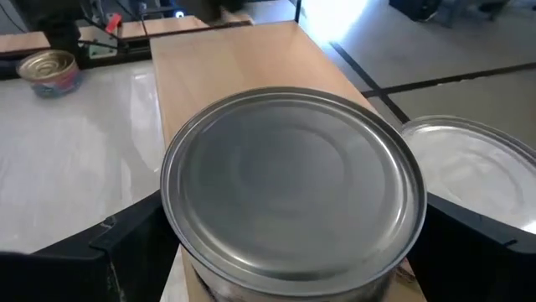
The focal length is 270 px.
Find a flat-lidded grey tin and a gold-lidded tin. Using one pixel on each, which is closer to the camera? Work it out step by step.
Flat-lidded grey tin: at (295, 196), depth ≈ 8.9 cm
Gold-lidded tin: at (48, 70), depth ≈ 46.8 cm
Compare the depths: 8.9 < 46.8
Closer: flat-lidded grey tin
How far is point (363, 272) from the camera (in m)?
0.07
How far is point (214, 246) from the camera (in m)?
0.08
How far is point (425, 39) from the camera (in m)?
2.43
